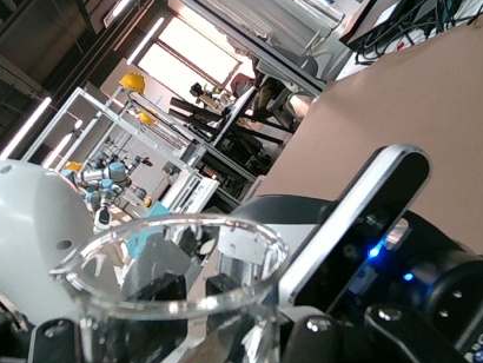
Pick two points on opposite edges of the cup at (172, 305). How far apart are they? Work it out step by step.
True size ≈ 4.5 cm
Edge pixels: (78, 305), (277, 305)
Size in the image = 277 - 78 = 199 px
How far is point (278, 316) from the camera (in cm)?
10.9
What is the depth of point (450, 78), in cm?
66.2
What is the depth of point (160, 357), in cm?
9.3
